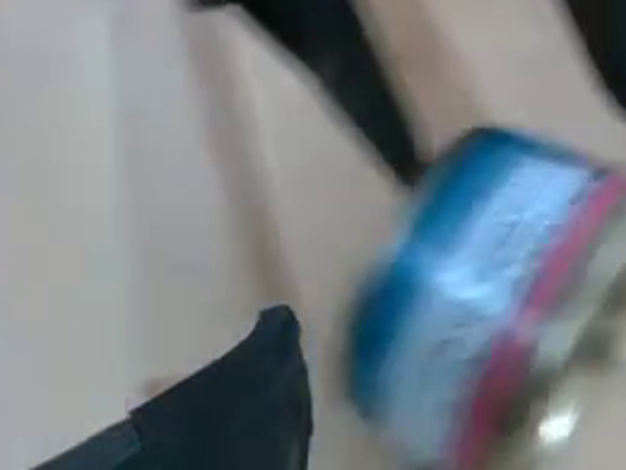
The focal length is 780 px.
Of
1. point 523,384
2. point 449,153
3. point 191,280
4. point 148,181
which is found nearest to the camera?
point 523,384

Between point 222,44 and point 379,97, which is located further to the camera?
point 222,44

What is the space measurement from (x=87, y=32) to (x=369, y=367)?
0.661 feet

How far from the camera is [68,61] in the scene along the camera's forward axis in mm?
293

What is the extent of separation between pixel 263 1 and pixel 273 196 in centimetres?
9.3

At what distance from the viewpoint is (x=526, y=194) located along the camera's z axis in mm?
152

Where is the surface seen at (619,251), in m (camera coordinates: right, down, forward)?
(0.060, 0.003, 0.146)

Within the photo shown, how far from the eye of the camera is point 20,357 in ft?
0.698

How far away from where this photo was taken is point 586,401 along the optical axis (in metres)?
0.212

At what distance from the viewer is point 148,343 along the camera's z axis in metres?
0.218

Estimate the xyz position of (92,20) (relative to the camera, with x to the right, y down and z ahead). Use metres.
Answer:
(-0.081, -0.081, 0.309)

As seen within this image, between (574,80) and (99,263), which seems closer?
(99,263)

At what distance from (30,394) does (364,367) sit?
93 mm

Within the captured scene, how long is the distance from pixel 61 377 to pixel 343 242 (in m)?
0.087

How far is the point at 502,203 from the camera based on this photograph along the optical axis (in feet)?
0.499

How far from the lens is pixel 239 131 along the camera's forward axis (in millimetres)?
275

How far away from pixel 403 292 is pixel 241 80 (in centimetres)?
16.2

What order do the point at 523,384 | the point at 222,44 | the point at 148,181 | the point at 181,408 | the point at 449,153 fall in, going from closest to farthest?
the point at 181,408 → the point at 523,384 → the point at 449,153 → the point at 148,181 → the point at 222,44

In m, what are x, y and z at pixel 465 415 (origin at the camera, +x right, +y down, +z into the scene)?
(0.029, 0.034, 0.145)

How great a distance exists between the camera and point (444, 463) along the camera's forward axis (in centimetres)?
15.1

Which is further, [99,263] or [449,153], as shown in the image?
[99,263]

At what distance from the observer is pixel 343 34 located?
0.164 m
